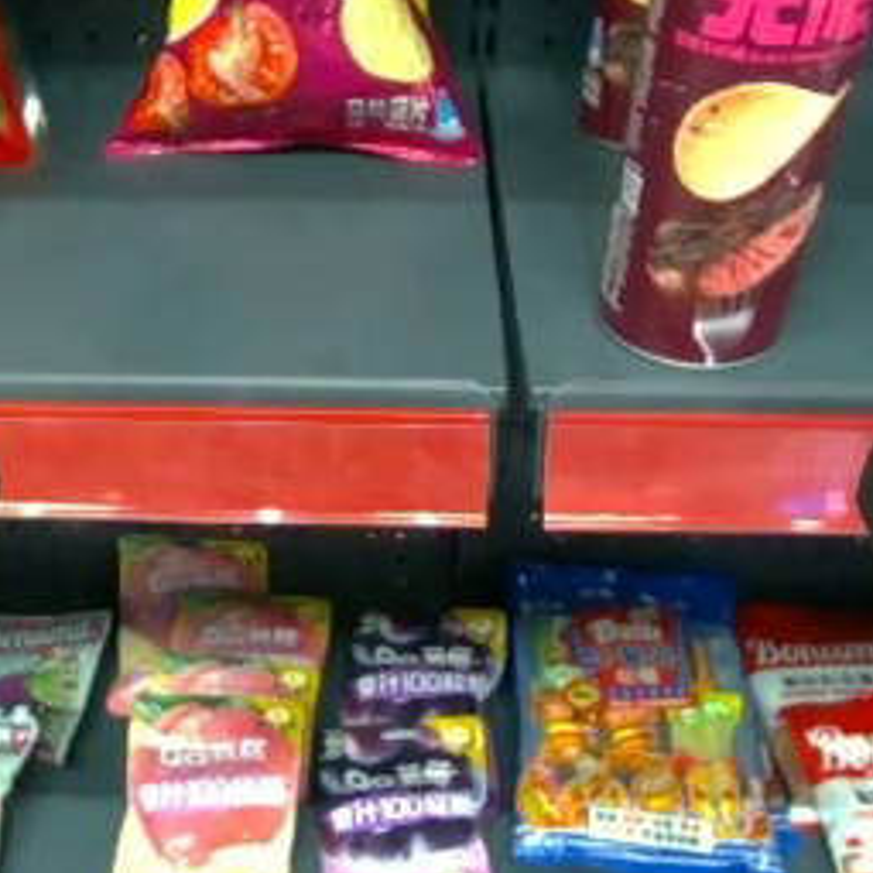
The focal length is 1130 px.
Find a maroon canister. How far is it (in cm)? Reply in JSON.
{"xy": [734, 104], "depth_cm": 33.3}
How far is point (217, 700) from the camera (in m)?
0.73
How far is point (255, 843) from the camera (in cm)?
67.9
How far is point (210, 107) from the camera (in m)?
0.50
